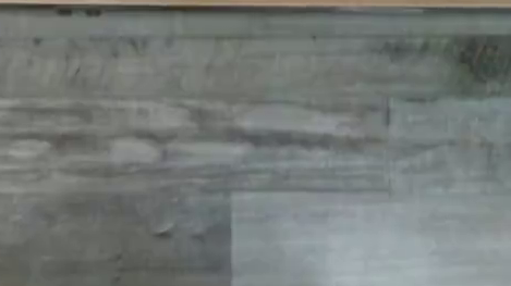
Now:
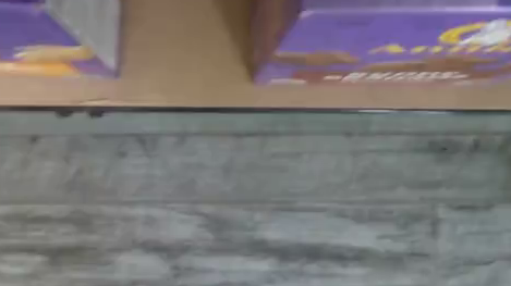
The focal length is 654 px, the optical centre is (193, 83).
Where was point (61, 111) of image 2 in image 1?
[62, 9]
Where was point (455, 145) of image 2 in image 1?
[408, 45]
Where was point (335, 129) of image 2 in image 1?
[303, 33]
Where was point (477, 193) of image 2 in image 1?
[426, 87]
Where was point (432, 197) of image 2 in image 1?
[386, 91]
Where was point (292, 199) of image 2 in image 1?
[265, 93]
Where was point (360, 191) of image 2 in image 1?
[324, 86]
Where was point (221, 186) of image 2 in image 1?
[203, 82]
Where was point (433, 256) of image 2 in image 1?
[386, 140]
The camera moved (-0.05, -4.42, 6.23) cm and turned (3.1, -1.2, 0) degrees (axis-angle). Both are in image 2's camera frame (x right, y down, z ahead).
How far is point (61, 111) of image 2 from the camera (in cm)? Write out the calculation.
Same point in image 1: (62, 9)
Lens distortion: small
Corrected for the turn = (62, 9) rotated by (-3.1, 1.2, 0) degrees = (77, 45)
Parallax in y = 45 - 111 = -66 px
Pixels from centre = 45 - 83 = -38 px
Depth = (focal length · move down - pixels from centre · move ahead) / parallax = (654 · (-4.42) - (-38) · 6.23) / (-66) = (-2890.68 - (-236.74)) / (-66) = -2653.94 / (-66) = 40.2 cm
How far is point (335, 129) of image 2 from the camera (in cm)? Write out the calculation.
Same point in image 1: (303, 33)
Lens distortion: small
Corrected for the turn = (303, 33) rotated by (-3.1, 1.2, 0) degrees = (317, 68)
Parallax in y = 68 - 129 = -61 px
Pixels from centre = 68 - 83 = -15 px
Depth = (focal length · move down - pixels from centre · move ahead) / parallax = (654 · (-4.42) - (-15) · 6.23) / (-61) = (-2890.68 - (-93.45)) / (-61) = -2797.23 / (-61) = 45.9 cm
